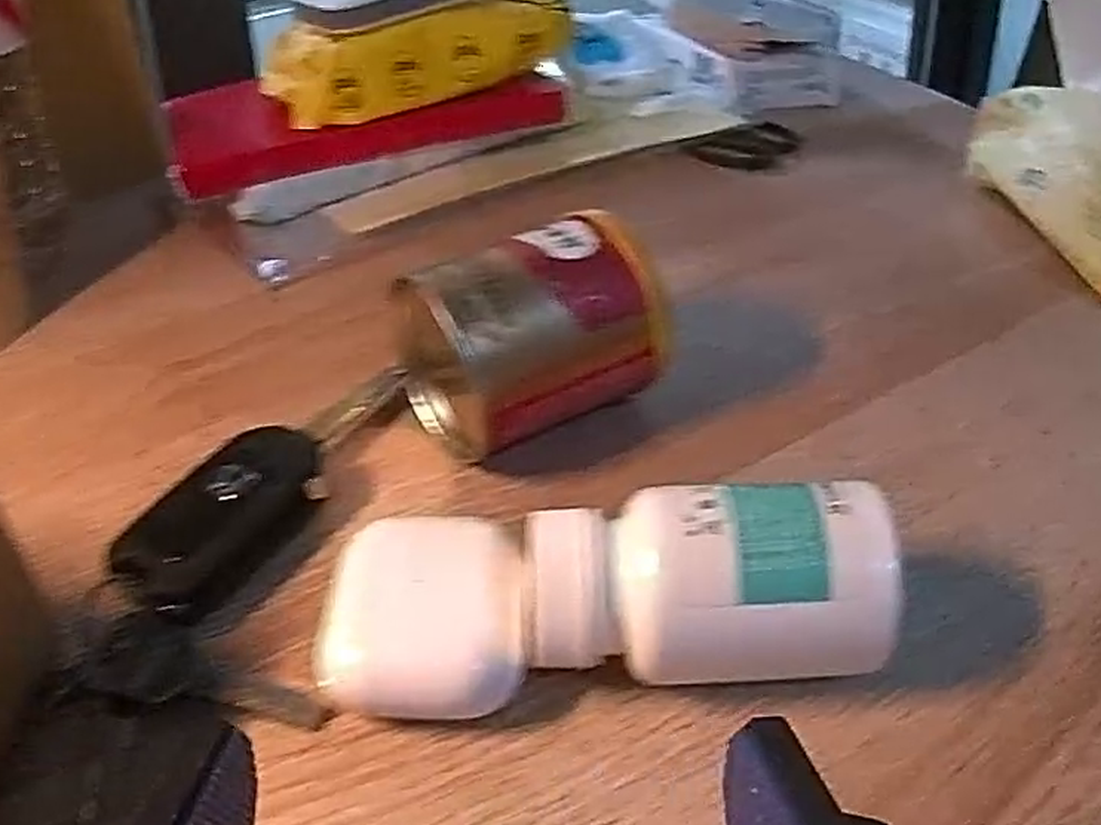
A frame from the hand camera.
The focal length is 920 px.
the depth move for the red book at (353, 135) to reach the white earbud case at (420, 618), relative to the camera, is closer
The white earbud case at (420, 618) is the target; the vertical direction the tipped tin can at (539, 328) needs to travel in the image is down.
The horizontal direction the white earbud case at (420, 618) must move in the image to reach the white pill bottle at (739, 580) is right.
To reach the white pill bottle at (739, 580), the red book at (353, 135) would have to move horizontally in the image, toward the right.
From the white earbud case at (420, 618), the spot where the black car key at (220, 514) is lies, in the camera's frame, 5.4 cm to the left, 2.1 cm up and 3.6 cm forward.
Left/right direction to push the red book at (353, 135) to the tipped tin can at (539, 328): right.
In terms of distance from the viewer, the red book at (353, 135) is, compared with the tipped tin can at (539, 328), farther.
